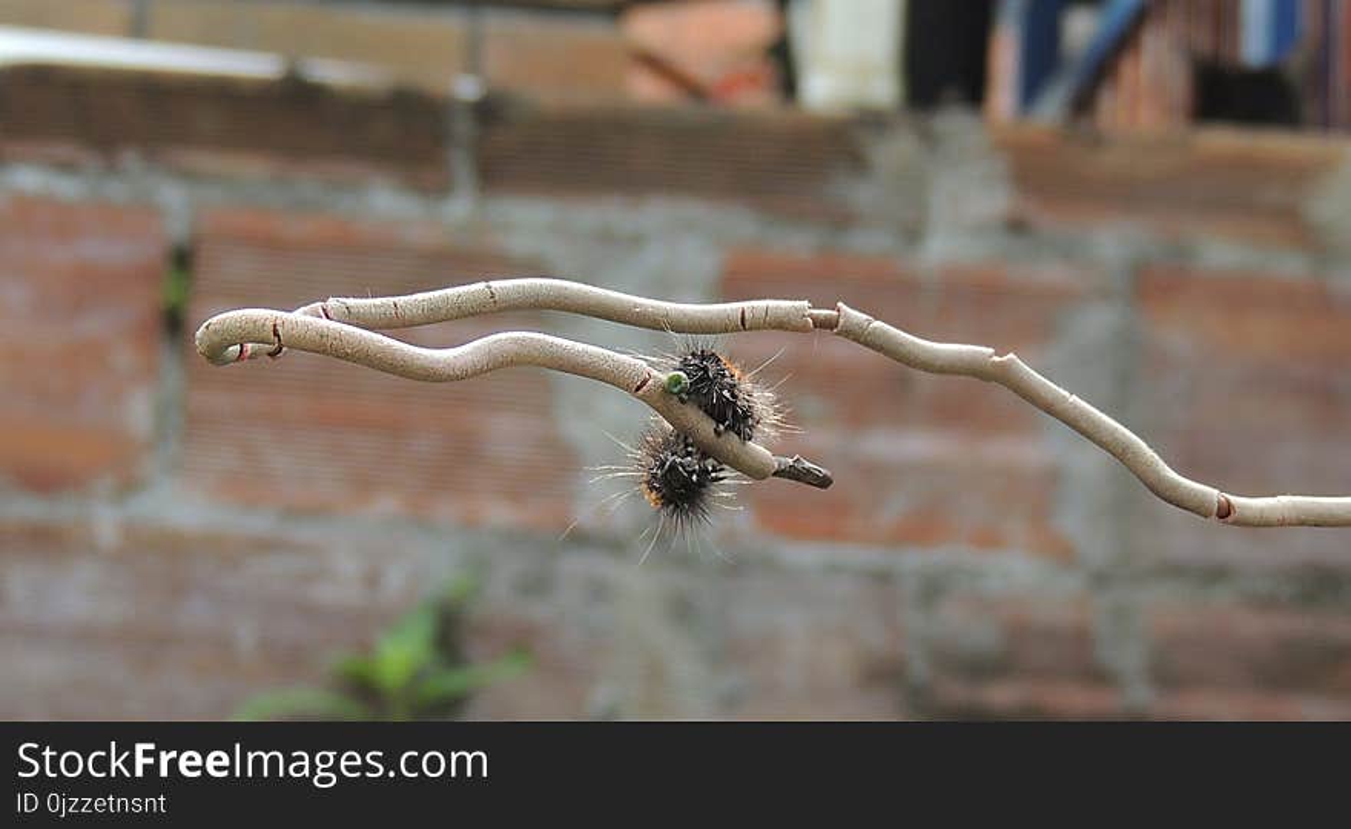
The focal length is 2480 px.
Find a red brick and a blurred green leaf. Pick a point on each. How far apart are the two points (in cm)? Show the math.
Red brick: pixel (364, 407), depth: about 174.9 cm
Blurred green leaf: pixel (303, 705), depth: about 169.9 cm
Difference across the image: about 20.7 cm
Depth difference = 174.9 - 169.9 = 5.0 cm
Total distance = sqrt(difference across the image^2 + depth difference^2) = sqrt(20.7^2 + 5.0^2) = 21.3 cm
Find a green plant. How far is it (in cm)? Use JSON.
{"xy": [401, 671], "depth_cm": 169.5}
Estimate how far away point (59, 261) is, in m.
1.75
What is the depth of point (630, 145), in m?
1.78
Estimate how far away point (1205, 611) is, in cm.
178.7
